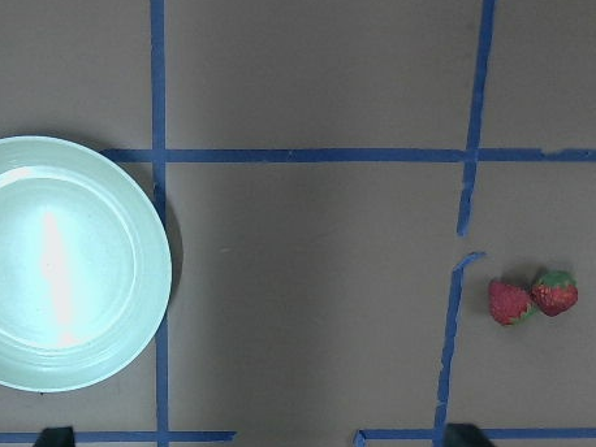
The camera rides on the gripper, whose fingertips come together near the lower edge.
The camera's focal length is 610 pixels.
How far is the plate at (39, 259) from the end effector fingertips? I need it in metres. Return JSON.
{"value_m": 0.355}
